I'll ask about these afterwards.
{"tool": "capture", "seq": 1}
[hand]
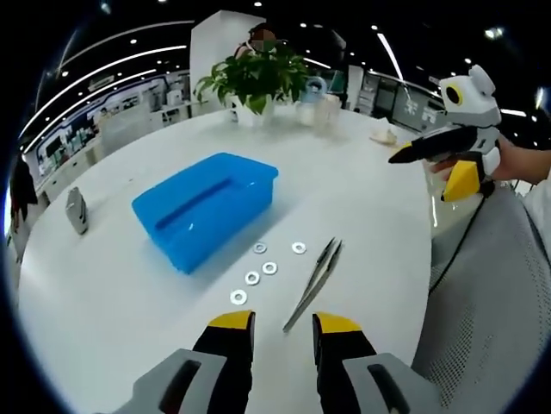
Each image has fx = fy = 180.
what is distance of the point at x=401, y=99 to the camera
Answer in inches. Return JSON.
{"estimate_in": 140.2}

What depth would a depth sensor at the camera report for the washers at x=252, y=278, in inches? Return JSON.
{"estimate_in": 6.9}

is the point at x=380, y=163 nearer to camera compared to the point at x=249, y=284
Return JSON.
{"estimate": false}

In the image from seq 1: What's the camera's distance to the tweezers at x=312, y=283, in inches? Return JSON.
{"estimate_in": 6.9}

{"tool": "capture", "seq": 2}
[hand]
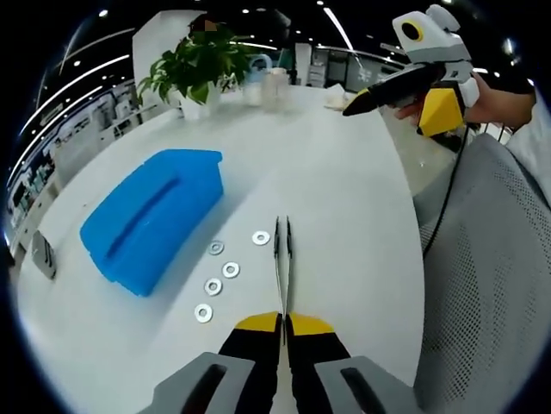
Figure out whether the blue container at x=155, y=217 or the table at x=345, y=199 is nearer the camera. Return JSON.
{"estimate": "blue container"}

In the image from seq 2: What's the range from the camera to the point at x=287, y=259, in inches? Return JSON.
{"estimate_in": 6.3}

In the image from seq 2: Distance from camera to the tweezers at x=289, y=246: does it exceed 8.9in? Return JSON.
{"estimate": false}

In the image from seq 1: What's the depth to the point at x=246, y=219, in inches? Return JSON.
{"estimate_in": 8.9}

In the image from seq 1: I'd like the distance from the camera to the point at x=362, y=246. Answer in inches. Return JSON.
{"estimate_in": 8.4}

